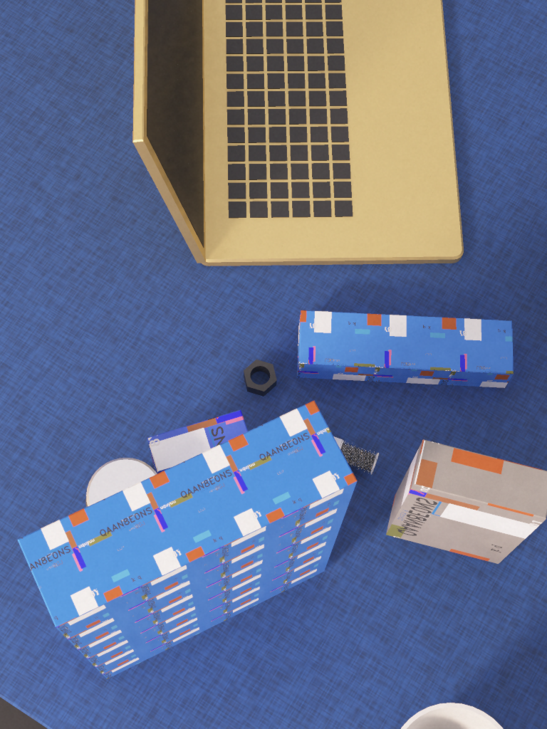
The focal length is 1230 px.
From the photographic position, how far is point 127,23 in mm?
1175

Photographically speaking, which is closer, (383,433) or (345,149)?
(383,433)

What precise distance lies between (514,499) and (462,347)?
20.7cm

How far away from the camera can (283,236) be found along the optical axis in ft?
3.573

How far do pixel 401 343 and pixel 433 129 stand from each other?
226 millimetres

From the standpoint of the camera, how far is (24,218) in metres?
1.102

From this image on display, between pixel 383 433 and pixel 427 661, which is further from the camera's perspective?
pixel 383 433

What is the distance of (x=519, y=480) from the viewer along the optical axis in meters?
0.859

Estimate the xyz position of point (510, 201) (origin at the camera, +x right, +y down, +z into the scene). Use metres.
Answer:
(0.216, -0.148, 1.121)

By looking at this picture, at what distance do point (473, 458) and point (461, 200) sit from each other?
336 millimetres

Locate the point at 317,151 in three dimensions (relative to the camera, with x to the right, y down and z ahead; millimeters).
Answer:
(40, -193, 1118)

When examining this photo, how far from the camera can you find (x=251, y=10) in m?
1.168

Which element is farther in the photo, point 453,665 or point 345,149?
point 345,149

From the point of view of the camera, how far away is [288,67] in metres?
1.148

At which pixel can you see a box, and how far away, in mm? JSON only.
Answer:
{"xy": [468, 502], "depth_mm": 861}

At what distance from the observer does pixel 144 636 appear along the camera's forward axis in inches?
34.02

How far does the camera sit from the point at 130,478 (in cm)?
90.4

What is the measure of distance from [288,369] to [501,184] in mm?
268
